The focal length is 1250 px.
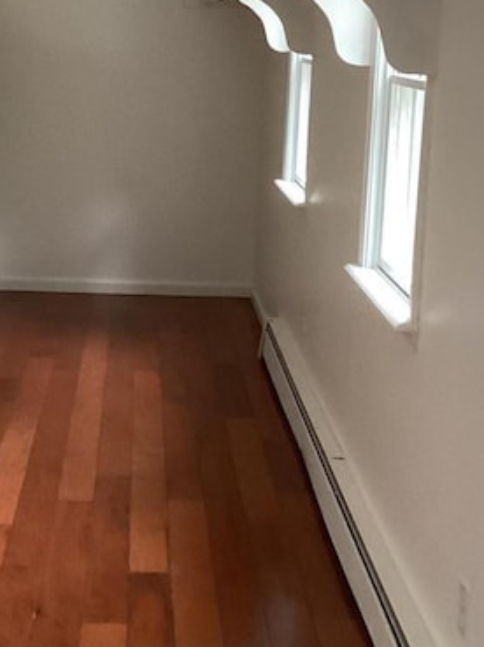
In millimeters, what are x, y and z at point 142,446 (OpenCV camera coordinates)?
(-392, 480, 4965)

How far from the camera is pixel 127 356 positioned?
20.3ft

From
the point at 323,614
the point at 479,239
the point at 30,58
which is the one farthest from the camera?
the point at 30,58

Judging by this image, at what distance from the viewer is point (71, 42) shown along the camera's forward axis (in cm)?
718

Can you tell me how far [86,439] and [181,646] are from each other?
1724mm

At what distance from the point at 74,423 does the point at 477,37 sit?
116 inches

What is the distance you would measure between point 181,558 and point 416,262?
1.30m

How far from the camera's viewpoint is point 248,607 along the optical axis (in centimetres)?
364

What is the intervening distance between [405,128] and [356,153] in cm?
42

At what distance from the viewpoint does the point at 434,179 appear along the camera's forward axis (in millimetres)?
3131

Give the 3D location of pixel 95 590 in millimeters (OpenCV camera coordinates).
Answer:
(-429, 775, 3707)

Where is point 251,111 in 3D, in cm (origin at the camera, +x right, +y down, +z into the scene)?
(6, -126, 735)

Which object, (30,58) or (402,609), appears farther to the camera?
(30,58)

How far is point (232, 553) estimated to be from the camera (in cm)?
402

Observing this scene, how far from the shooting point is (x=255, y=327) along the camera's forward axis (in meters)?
6.87

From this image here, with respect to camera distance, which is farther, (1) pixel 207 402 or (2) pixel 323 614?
(1) pixel 207 402

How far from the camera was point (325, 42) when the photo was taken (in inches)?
192

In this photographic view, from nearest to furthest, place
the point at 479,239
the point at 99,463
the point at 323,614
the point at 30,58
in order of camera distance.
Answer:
1. the point at 479,239
2. the point at 323,614
3. the point at 99,463
4. the point at 30,58

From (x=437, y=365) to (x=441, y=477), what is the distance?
266 mm

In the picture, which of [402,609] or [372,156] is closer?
[402,609]

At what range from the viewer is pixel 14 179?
7.33 meters

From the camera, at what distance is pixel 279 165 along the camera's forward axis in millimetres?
6428

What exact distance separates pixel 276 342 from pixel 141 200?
204 centimetres
